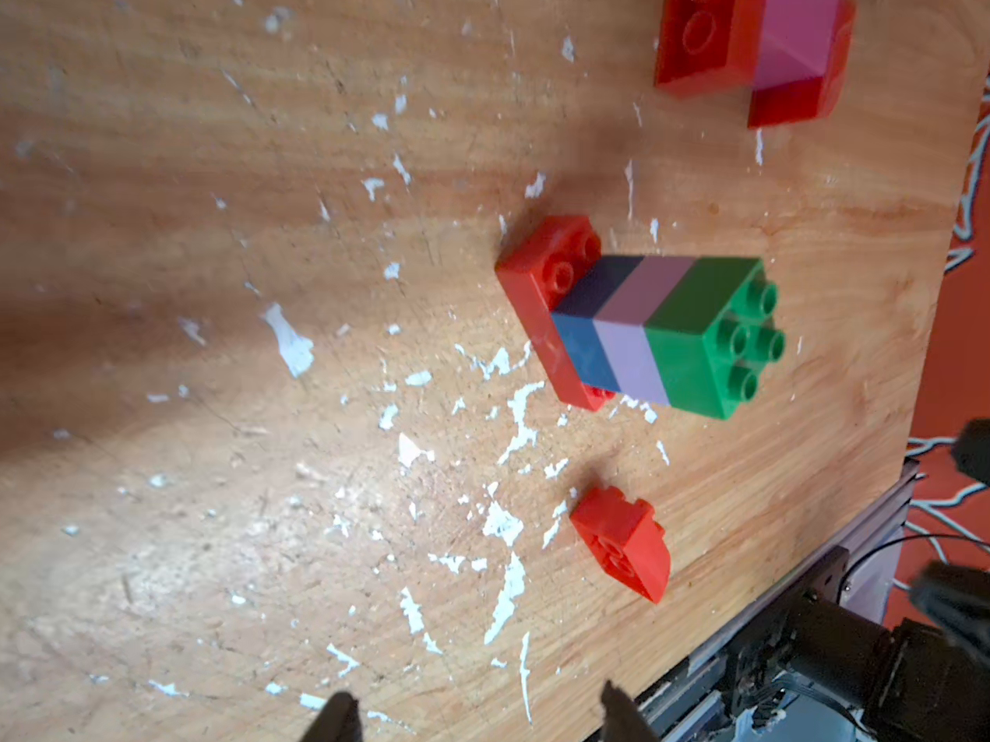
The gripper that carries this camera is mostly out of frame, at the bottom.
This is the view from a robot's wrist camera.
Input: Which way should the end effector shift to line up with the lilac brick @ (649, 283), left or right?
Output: right
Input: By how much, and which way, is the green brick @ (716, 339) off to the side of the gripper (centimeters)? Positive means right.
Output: 6.7
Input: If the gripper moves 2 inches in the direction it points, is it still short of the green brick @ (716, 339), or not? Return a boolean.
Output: True
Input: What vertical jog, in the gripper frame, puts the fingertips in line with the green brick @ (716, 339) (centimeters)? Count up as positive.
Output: 4.2
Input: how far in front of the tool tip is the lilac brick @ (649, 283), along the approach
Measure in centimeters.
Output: 10.2
